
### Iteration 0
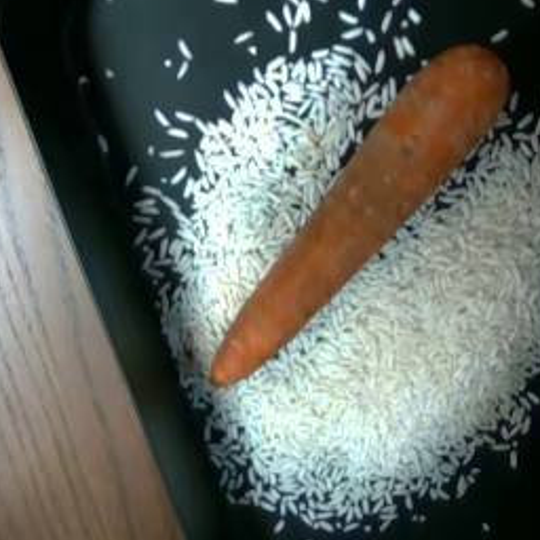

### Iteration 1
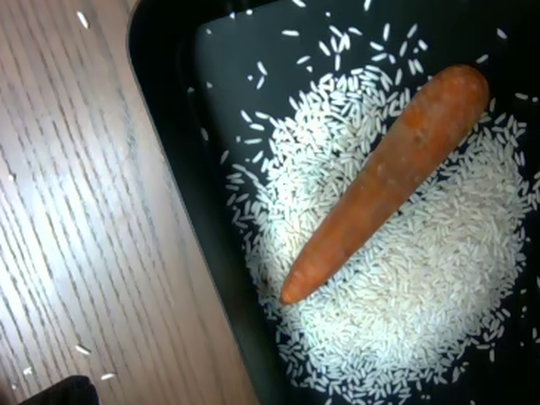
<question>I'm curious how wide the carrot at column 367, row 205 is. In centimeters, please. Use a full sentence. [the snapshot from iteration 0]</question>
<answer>Width-wise, the carrot at column 367, row 205 comes in at 2.3 cm.</answer>
